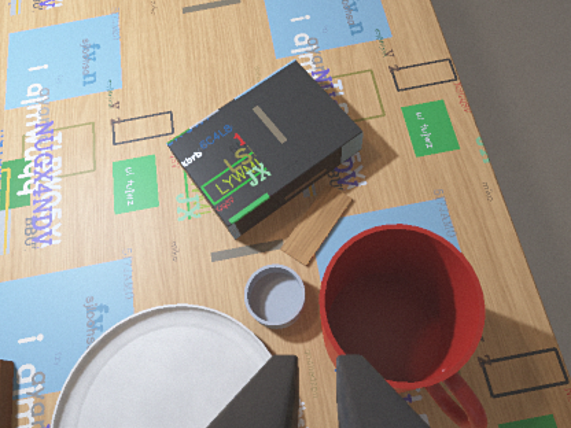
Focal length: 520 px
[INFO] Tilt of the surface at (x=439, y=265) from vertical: 0 deg
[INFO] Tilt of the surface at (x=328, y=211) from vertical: 90 deg
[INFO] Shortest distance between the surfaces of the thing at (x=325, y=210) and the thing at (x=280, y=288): 1.1 centimeters
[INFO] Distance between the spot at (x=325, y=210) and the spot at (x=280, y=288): 7.3 centimeters
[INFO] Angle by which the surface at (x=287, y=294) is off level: 0 deg
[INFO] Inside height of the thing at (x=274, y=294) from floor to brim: 1.5 centimeters
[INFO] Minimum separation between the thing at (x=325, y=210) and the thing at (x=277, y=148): 0.8 centimeters
